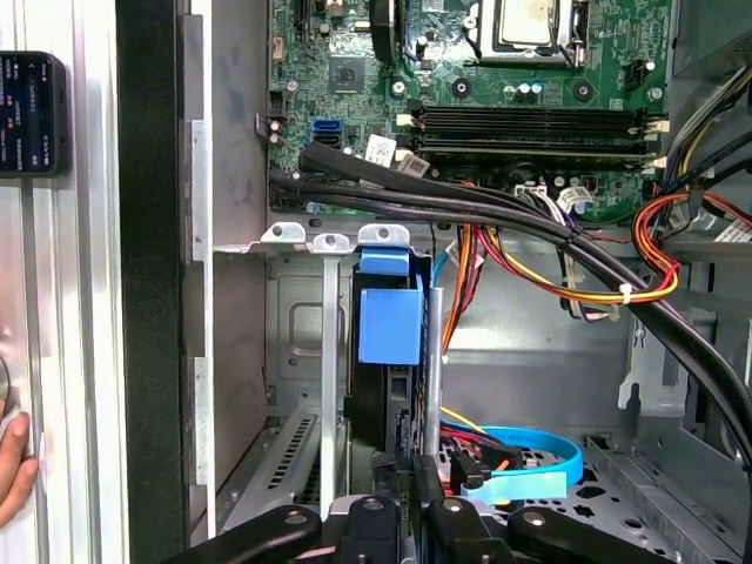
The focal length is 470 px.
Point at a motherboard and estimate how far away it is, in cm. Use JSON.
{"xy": [508, 93], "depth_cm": 28.6}
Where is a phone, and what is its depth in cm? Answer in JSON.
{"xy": [35, 143], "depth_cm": 30.3}
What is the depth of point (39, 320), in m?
0.33
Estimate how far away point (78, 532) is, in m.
0.34
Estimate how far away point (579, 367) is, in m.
0.32
